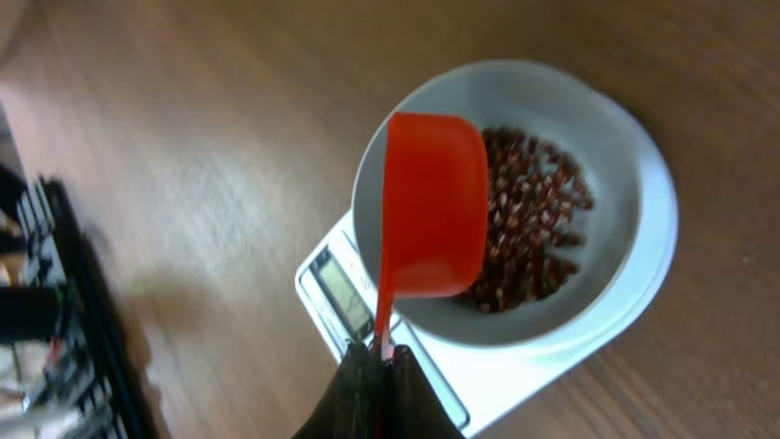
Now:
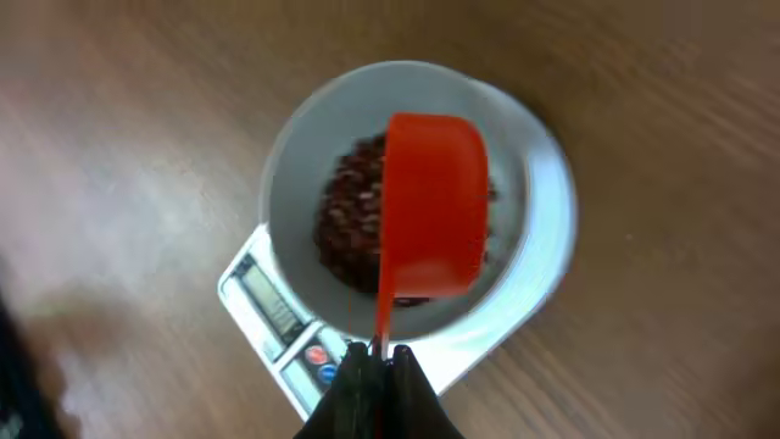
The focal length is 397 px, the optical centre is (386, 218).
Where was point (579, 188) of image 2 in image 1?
[681, 201]
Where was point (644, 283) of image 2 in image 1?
[758, 311]
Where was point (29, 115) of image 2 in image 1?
[136, 111]
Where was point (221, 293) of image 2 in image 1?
[297, 283]
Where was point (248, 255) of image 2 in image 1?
[326, 249]
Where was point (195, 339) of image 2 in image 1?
[268, 327]
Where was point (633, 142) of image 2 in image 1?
[751, 153]
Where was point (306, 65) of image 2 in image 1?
[390, 67]
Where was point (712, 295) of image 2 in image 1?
out of view
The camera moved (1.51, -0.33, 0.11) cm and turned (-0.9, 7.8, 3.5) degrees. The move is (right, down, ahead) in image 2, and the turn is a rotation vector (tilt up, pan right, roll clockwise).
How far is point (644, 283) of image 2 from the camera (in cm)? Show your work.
In image 1: (758, 311)
Lens distortion: small
With the camera's turn undone = (758, 311) rotated by (0.9, -7.8, -3.5) degrees = (671, 276)
Shift in x = 671 - 644 = 27 px
Pixels from centre = 671 - 386 = 285 px
Depth = (focal length · move right - pixels from centre · move ahead) / shift = (397 · 1.51 - 285 · 0.11) / 27 = (599.47 - 31.35) / 27 = 568.12 / 27 = 21.0 cm
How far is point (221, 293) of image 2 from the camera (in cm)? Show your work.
In image 1: (297, 283)
Lens distortion: small
With the camera's turn undone = (297, 283) rotated by (0.9, -7.8, -3.5) degrees = (243, 286)
Shift in x = 243 - 221 = 22 px
Pixels from centre = 243 - 386 = -143 px
Depth = (focal length · move right - pixels from centre · move ahead) / shift = (397 · 1.51 - (-143) · 0.11) / 22 = (599.47 - (-15.73)) / 22 = 615.2 / 22 = 28.0 cm
